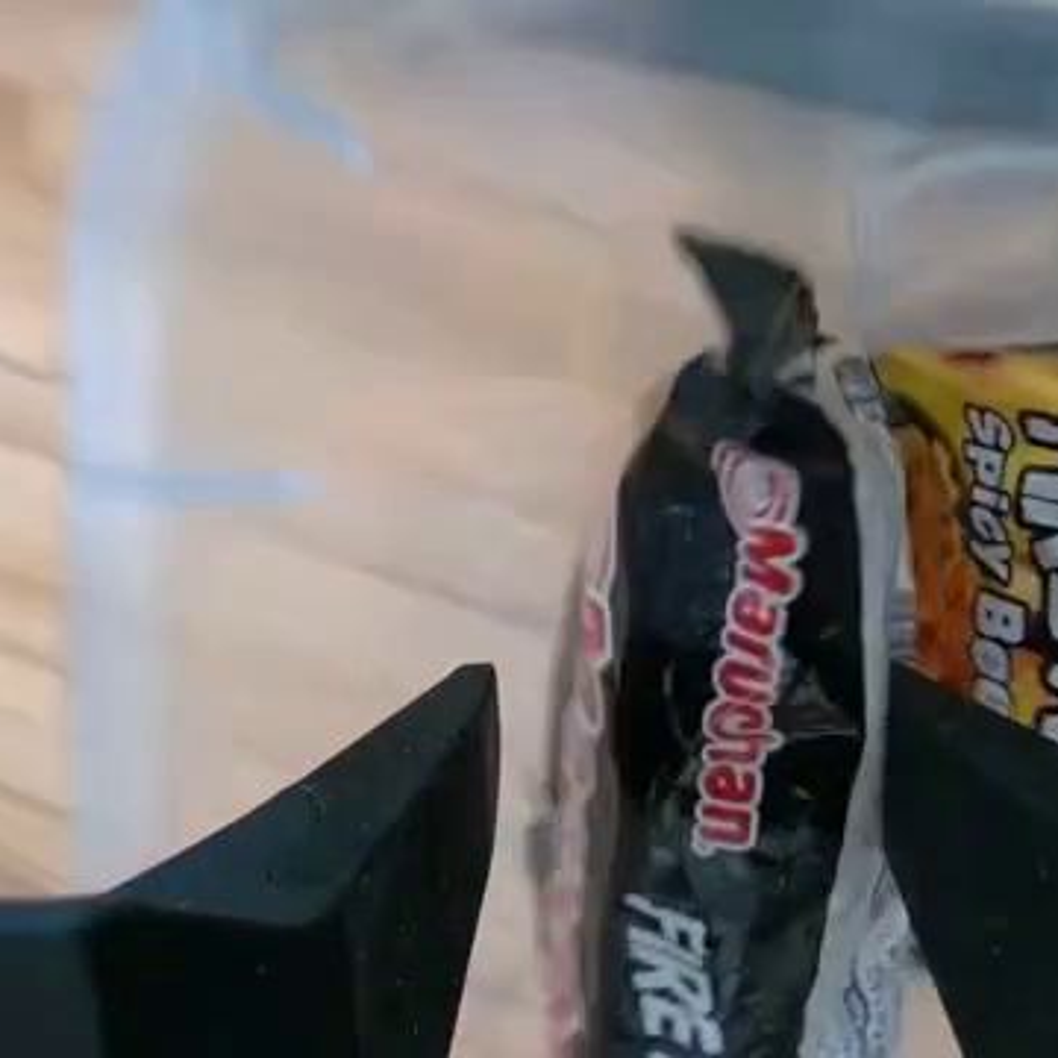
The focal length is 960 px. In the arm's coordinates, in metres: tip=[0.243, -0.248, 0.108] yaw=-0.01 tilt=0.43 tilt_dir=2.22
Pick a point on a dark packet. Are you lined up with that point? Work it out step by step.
Dark packet: pixel (742, 706)
Spot straight below the gripper: (718, 674)
Offset right in the image ~ 0.003 m
Offset up in the image ~ -0.004 m
Image right, in the arm's axes = (cos(yaw), sin(yaw)) = (cos(-0.01), sin(-0.01)) = (1.000, -0.010)
Image up, in the arm's axes = (-sin(yaw), cos(yaw)) = (0.010, 1.000)
Move = offset right * image right + offset up * image up = 0.003 * (1.000, -0.010) + (-0.004) * (0.010, 1.000) = (0.003, -0.004) m
Target = tip + move = (0.243, -0.248) + (0.003, -0.004) = (0.246, -0.252) m
Distance to move = sqrt(0.003**2 + (-0.004)**2) = 0.005 m
Lined up (within 0.02 m)? 0.005 < 0.02, so yes
